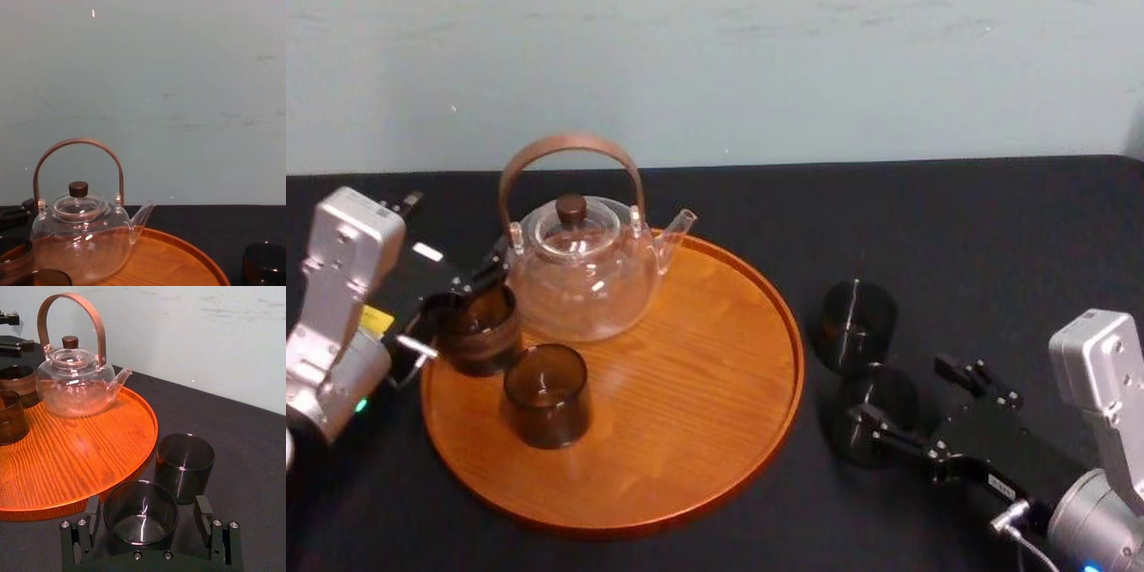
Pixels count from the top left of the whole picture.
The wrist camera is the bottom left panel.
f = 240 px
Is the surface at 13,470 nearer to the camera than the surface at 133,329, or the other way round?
the surface at 13,470

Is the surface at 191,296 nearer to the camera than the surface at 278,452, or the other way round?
the surface at 278,452

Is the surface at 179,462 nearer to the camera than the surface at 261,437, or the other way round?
the surface at 179,462

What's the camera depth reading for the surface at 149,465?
32.9 centimeters

